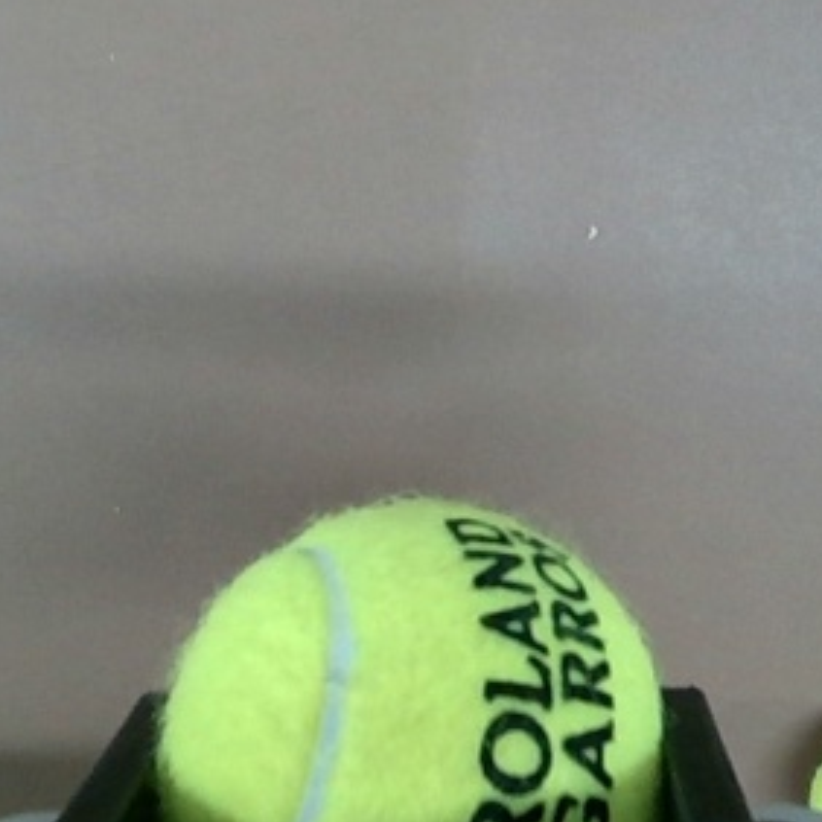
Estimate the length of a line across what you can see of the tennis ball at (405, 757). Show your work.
Actual size ≈ 5.8 cm
Endpoints: (158, 757), (657, 757)
Size in pixels = 657 − 158 = 499 px
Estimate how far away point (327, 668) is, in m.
0.121
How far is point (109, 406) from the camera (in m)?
0.469
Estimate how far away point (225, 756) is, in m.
0.122
